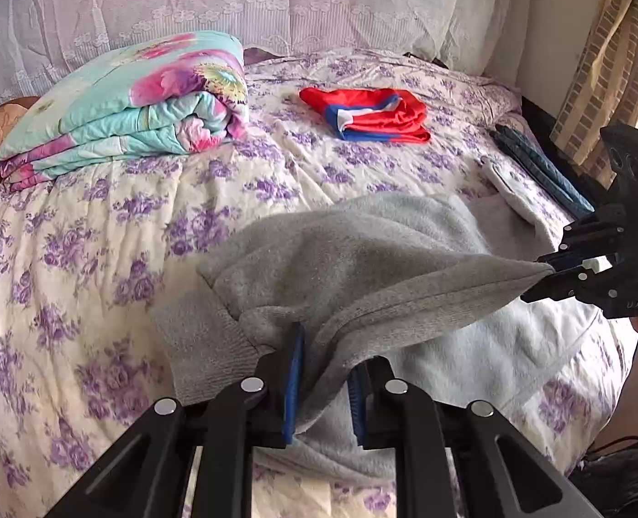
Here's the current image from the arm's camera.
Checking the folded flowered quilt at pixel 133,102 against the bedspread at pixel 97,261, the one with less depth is the bedspread.
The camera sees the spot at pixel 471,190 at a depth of 16.1 in.
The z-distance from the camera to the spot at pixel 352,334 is 4.0 in.
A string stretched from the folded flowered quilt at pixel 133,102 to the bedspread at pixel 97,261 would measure 8.4 in.
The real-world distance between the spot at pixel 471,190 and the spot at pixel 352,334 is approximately 16.3 in.
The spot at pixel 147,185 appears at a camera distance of 10.9 in.
